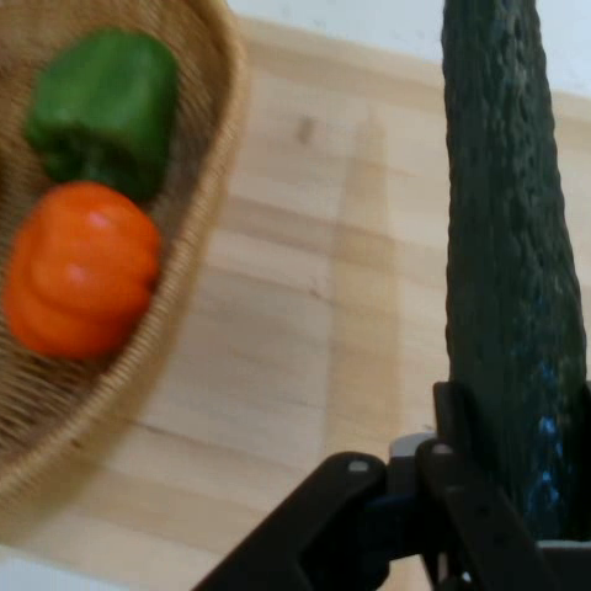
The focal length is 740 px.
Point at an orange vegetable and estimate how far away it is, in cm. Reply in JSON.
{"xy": [83, 267], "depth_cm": 31.8}
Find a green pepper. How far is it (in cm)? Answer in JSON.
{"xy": [102, 113], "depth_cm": 36.4}
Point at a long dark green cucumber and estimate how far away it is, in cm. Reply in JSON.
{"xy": [515, 333], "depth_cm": 16.7}
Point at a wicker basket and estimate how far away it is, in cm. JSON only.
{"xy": [47, 403], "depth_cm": 36.1}
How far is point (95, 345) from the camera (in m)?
0.322
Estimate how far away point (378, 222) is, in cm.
42.1
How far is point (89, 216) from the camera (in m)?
0.330
